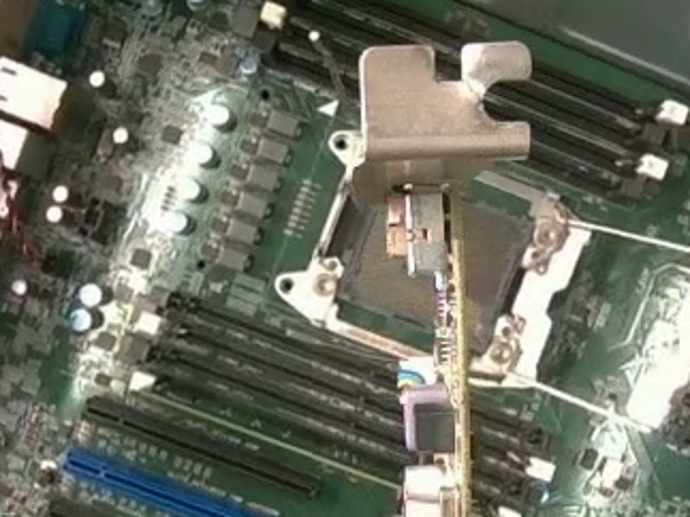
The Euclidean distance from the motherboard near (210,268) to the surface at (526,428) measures 13 centimetres.
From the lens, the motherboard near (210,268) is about 31 centimetres away.
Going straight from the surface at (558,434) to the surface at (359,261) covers 10 centimetres.
